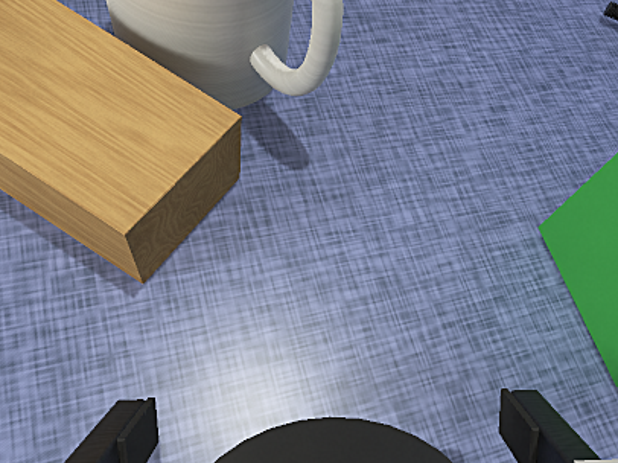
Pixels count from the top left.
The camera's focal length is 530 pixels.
1. which one is more distant the spot at pixel [140, 223] or the spot at pixel [408, 38]
The spot at pixel [408, 38] is the farther one.
2. depth from camera for the block at pixel [34, 93]
In millimetres, please.
About 184 mm.
3. The spot at pixel [61, 233]: less than 96 mm from camera?
No
4. Estimate depth: the spot at pixel [157, 396]. In millimetres, please.
179 mm, roughly.
5. How far is the spot at pixel [335, 296] away from the block at pixel [34, 93]? In millimetres, please.
Straight line: 124 mm.
6. What distance is the spot at pixel [335, 296] from the camera at? In millimetres, please.
Looks like 205 mm.
